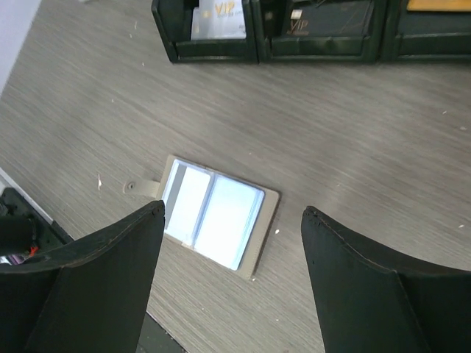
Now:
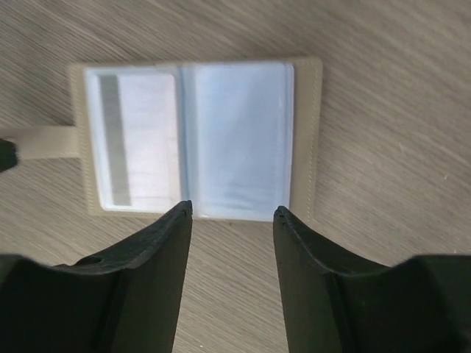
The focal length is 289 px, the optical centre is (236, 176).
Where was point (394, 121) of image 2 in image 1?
[303, 155]
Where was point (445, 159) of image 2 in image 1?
[335, 174]
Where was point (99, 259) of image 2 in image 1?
on the gripper
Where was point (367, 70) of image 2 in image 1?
[286, 130]
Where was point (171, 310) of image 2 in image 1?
on the gripper
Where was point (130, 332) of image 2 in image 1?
on the gripper
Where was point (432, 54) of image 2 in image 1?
[317, 120]
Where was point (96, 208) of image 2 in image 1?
hidden
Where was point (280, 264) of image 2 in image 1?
on the gripper
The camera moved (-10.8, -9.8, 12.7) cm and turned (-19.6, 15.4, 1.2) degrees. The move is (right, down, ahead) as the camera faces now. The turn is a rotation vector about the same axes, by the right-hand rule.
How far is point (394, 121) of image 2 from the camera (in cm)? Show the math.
In image 1: (303, 155)
Lens distortion: small
Without the rotation = (303, 155) rotated by (19.6, -15.4, -1.2) degrees = (224, 50)
Shift in x = 224 - 394 = -170 px
Pixels from centre = 224 - 236 = -12 px
Depth = (focal length * move right - pixels from centre * move ahead) / shift = (289 * (-10.8) - (-12) * 12.7) / (-170) = (-3121.2 - (-152.4)) / (-170) = -2968.8 / (-170) = 17.5 cm
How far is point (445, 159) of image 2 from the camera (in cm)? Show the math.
In image 1: (335, 174)
Lens distortion: small
Without the rotation = (335, 174) rotated by (19.6, -15.4, -1.2) degrees = (255, 72)
Shift in x = 255 - 445 = -190 px
Pixels from centre = 255 - 236 = 19 px
Depth = (focal length * move right - pixels from centre * move ahead) / shift = (289 * (-10.8) - 19 * 12.7) / (-190) = (-3121.2 - 241.3) / (-190) = -3362.5 / (-190) = 17.7 cm
